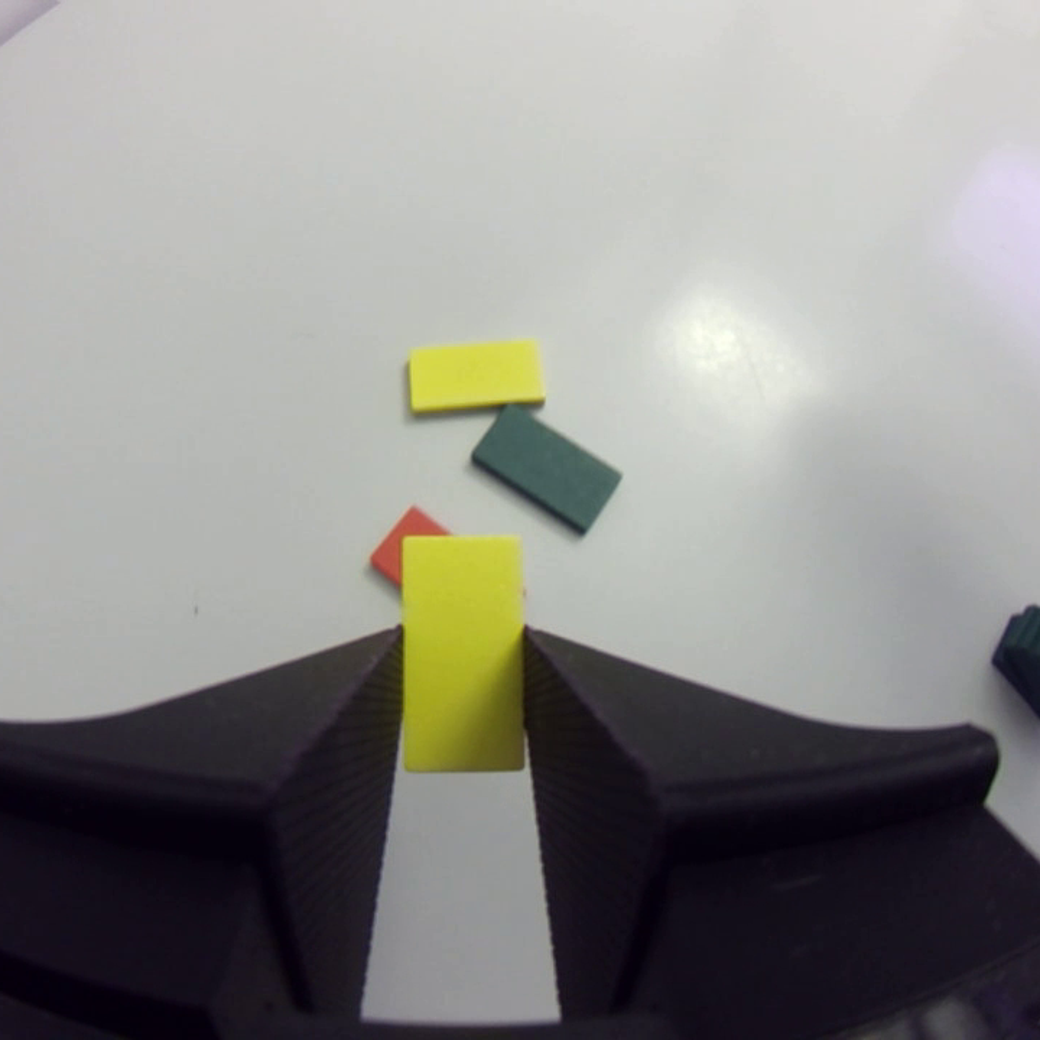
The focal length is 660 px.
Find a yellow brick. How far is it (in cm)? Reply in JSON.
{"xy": [465, 734], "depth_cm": 12.8}
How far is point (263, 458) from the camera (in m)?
0.205
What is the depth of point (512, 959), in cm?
15.2
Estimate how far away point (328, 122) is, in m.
0.254
